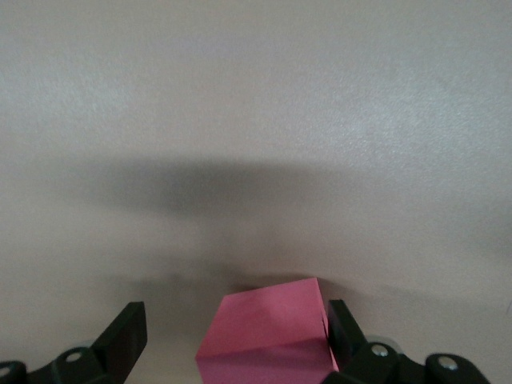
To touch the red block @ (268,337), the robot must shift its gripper 2 centimetres to the right, 0 centimetres down and 3 centimetres back.
